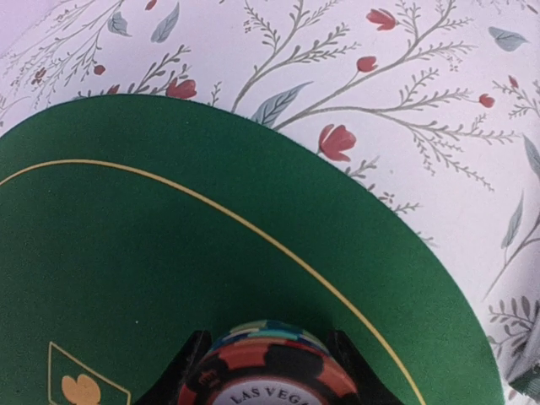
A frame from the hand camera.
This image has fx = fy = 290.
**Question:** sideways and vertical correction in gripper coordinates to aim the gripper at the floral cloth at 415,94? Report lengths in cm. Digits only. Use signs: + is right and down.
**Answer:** (+6.4, -8.1)

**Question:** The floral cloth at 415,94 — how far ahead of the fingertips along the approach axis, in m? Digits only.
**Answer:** 0.055

